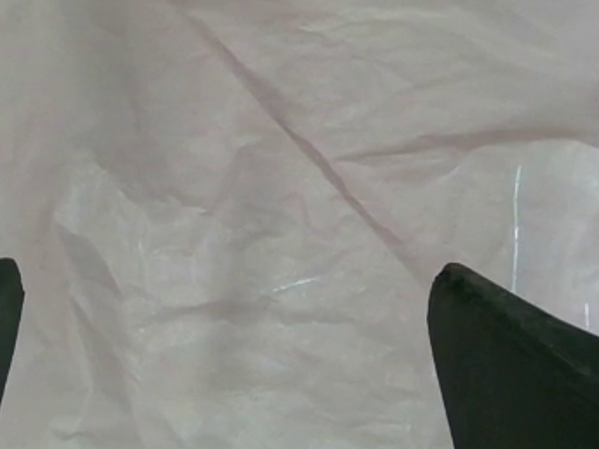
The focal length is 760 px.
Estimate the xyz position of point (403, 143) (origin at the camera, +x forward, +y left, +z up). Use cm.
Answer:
(38.4, -5.1, 4.1)

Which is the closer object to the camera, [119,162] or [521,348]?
[521,348]

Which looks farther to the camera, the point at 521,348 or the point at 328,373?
the point at 328,373

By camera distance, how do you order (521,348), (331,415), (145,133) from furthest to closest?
(145,133) → (331,415) → (521,348)

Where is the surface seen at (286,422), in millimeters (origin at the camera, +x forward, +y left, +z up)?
(363, 7, -94)

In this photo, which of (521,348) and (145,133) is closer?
(521,348)

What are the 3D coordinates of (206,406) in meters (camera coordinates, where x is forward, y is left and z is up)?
(0.366, 0.046, -0.088)

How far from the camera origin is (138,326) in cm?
37.2

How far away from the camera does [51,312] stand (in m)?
0.374

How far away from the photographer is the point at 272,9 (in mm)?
399

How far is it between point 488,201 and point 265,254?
4.38 inches

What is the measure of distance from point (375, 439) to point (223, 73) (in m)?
0.197

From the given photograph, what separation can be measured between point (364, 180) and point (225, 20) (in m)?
0.115

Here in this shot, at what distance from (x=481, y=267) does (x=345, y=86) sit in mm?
113

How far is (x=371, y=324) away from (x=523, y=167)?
0.105m

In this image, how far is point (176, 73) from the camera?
39.4cm

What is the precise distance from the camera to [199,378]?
368 millimetres

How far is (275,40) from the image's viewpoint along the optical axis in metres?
0.396

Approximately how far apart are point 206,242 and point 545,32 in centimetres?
20.3

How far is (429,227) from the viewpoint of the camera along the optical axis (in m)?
0.374

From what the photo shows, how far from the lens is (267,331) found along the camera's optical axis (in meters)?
0.370

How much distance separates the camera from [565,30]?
0.390 metres

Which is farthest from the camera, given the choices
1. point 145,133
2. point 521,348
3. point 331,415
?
point 145,133
